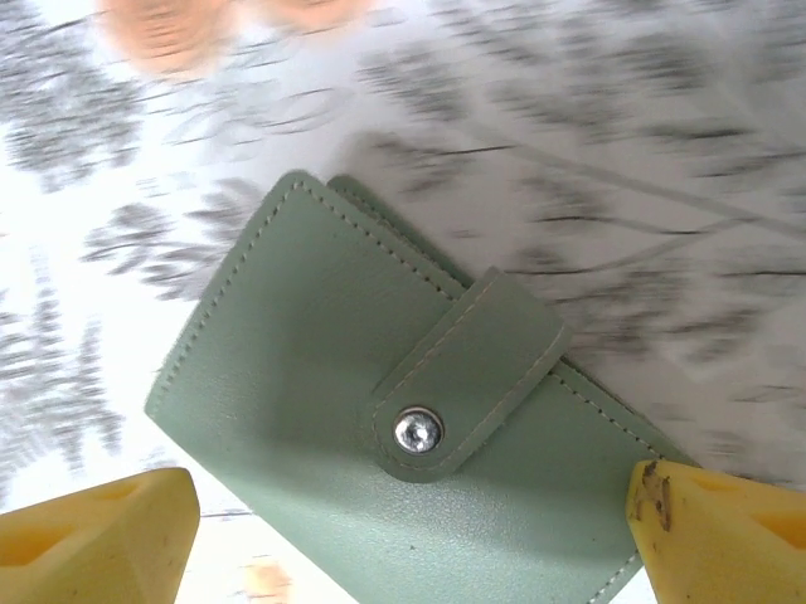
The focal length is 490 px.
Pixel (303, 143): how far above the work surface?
about 0 millimetres
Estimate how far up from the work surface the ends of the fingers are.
about 27 millimetres
